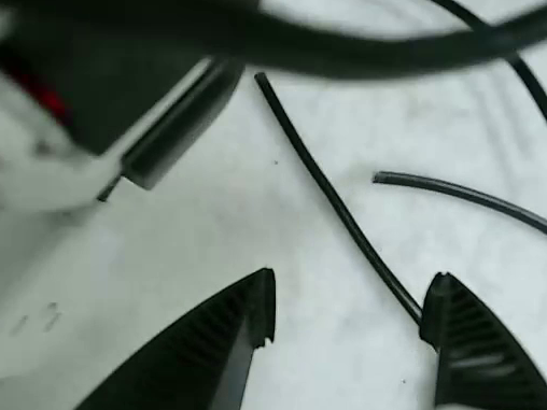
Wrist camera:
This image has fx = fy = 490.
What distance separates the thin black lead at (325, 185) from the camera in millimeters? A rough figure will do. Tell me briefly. Close to 186 mm.
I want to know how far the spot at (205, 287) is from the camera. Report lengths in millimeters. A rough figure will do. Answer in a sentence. The spot at (205, 287) sits about 179 mm away.
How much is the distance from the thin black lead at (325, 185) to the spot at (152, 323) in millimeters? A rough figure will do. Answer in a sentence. My estimate is 81 mm.
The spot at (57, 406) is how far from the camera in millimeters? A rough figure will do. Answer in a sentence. It's roughly 168 mm from the lens.
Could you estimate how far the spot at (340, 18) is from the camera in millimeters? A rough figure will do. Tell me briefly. 205 mm.
